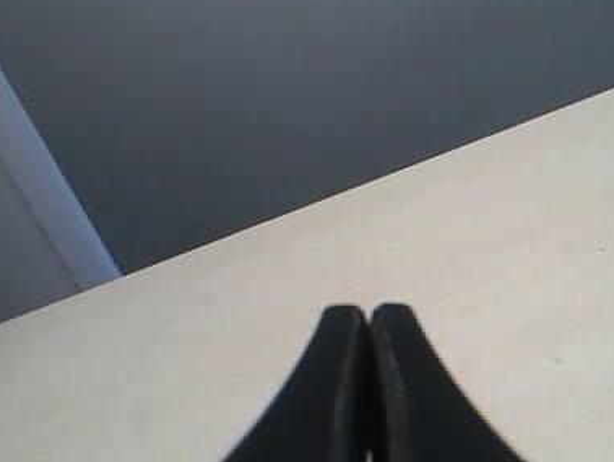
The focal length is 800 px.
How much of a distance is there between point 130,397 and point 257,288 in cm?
11.9

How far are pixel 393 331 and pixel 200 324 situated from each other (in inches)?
20.29

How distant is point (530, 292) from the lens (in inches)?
18.85

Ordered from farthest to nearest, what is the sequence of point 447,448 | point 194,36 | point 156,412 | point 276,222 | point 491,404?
point 194,36 > point 276,222 > point 156,412 > point 491,404 > point 447,448

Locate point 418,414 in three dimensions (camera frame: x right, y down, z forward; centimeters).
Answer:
(1.2, 1.9, 8.7)

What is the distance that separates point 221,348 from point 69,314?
0.686 ft

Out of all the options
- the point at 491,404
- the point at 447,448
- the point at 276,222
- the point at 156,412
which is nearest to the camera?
the point at 447,448

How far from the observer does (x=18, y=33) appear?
2.922ft

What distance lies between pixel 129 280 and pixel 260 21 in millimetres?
336

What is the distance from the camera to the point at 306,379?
0.320 ft

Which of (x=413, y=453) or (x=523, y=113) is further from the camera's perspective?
(x=523, y=113)

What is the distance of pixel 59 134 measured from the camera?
94.4 cm

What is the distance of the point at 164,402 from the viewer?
54.2cm

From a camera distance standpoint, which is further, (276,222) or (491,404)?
(276,222)

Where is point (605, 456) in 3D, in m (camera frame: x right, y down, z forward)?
(0.132, 0.099, 0.361)

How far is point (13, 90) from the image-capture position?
36.17 inches

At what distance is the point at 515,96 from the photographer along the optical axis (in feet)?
3.086

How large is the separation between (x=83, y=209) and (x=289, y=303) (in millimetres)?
482

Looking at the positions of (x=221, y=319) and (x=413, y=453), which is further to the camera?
(x=221, y=319)

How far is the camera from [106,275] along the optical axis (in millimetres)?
1011

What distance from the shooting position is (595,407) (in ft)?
1.262

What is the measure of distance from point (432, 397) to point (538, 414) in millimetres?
327

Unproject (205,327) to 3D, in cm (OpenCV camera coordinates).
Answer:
(-7.4, 7.0, 60.4)
